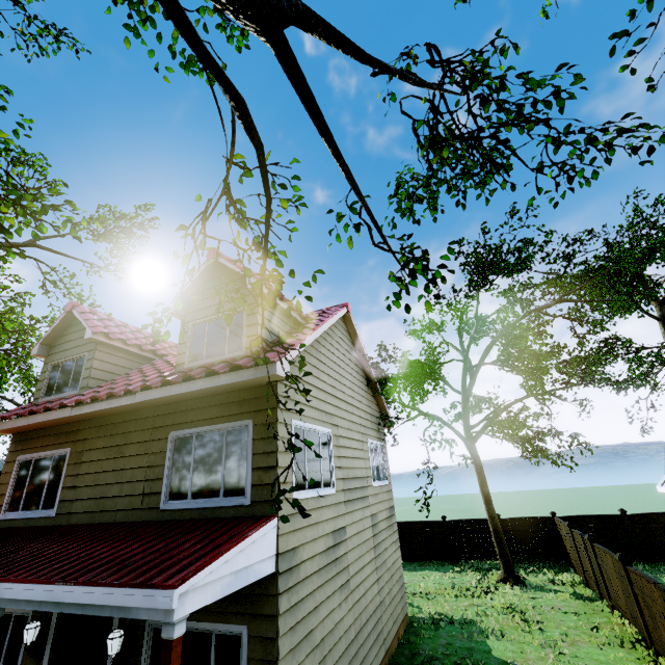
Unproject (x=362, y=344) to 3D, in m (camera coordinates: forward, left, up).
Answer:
(11.59, -1.03, -0.42)

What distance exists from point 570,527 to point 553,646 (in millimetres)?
5864

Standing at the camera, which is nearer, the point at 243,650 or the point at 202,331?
the point at 243,650

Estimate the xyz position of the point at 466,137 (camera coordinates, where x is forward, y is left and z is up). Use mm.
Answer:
(5012, -2013, 2937)

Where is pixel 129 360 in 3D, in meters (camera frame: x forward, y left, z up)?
(9.54, 5.83, -0.79)

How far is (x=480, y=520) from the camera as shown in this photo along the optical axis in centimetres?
1730

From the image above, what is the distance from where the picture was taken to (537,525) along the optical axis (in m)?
16.3

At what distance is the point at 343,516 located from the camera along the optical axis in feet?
25.2

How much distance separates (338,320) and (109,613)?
812cm

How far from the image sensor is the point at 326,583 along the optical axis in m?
6.30

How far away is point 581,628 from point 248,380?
38.6ft

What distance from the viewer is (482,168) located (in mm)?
5457

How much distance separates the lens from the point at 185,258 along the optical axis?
3.68 m

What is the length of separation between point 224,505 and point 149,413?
2.84 metres

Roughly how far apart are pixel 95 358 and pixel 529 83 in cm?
1044

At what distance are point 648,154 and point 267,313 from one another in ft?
23.3

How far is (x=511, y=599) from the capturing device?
11.7 meters

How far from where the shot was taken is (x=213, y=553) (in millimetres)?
4168

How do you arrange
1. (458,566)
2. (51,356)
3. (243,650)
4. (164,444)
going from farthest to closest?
(458,566) → (51,356) → (164,444) → (243,650)

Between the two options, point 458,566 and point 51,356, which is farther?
point 458,566

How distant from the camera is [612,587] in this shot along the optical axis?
31.3ft

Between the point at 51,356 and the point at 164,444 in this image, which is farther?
the point at 51,356

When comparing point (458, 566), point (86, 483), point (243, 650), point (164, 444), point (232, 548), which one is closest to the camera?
point (232, 548)
